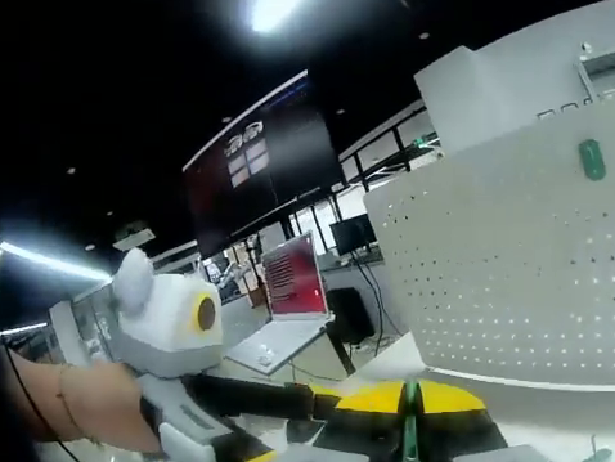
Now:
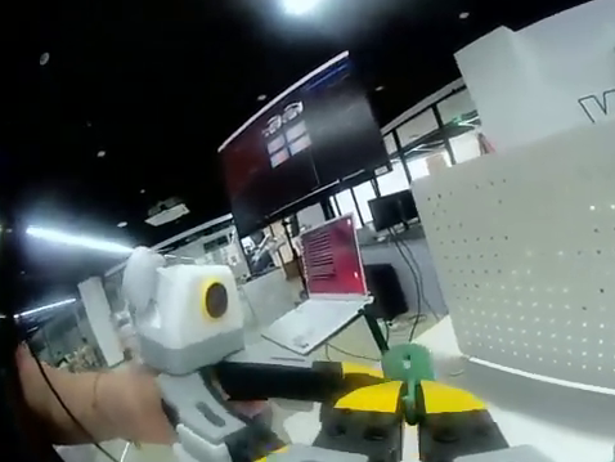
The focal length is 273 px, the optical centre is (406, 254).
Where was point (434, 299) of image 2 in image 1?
[396, 318]
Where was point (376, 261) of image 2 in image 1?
[340, 286]
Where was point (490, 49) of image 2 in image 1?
[450, 69]
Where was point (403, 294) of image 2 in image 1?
[368, 317]
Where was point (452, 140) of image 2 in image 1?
[412, 163]
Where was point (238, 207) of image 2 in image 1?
[202, 230]
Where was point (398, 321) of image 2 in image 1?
[365, 344]
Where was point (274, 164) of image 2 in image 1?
[235, 183]
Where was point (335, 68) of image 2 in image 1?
[293, 88]
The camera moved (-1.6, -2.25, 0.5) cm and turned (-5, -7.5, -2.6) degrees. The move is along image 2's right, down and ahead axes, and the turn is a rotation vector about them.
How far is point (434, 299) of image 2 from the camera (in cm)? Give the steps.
Match in image 1: (396, 318)
Lens distortion: small
Corrected for the turn = (396, 318) rotated by (5, 7.5, 2.6) degrees = (429, 294)
Disparity in x = 429 − 434 = -5 px, too small to triangulate
Estimated depth ≈ 279.8 cm
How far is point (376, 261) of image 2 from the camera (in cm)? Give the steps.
Match in image 1: (340, 286)
Lens distortion: small
Corrected for the turn = (340, 286) rotated by (5, 7.5, 2.6) degrees = (376, 259)
Disparity in y = 259 − 261 = -2 px, too small to triangulate
Estimated depth ≈ 306.8 cm
